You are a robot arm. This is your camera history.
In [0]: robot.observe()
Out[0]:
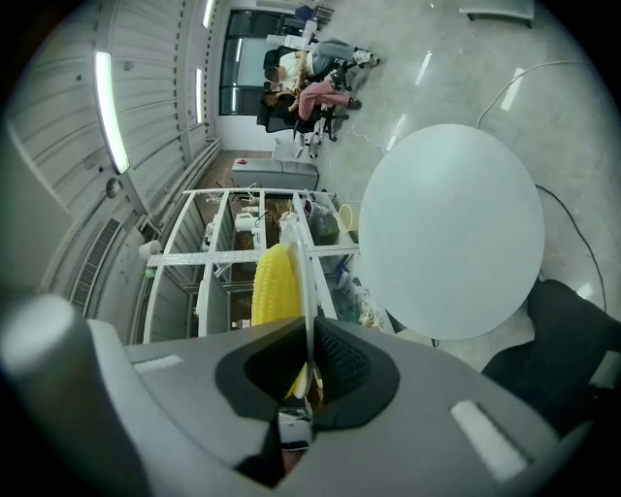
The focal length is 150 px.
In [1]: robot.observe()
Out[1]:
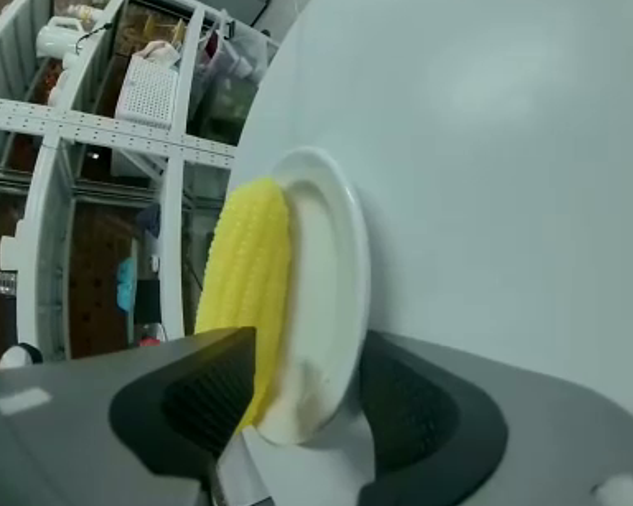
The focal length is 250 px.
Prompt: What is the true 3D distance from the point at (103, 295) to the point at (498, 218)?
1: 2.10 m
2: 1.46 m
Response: 2

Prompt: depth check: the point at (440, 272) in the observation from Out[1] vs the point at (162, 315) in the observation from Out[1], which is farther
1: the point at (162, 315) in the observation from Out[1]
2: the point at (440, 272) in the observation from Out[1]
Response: 1

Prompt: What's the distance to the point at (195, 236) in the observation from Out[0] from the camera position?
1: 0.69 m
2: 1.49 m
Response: 2

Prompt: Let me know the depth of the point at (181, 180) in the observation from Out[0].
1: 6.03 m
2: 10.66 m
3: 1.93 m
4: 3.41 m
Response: 3

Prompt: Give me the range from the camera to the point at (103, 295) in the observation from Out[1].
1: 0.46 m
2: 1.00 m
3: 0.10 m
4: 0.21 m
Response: 2

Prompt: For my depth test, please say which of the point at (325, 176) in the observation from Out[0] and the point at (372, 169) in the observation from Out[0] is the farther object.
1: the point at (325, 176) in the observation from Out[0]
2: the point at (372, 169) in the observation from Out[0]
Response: 1

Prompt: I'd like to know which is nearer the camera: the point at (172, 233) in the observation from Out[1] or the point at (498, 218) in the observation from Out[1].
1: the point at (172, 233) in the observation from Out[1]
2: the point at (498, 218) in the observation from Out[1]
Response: 2

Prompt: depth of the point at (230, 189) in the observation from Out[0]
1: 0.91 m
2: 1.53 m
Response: 2

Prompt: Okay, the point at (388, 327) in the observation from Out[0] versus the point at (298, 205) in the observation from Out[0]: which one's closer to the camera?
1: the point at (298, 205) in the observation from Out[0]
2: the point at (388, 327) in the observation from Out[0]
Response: 2

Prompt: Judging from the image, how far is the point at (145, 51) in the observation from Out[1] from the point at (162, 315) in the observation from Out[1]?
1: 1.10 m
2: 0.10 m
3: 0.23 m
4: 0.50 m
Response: 1

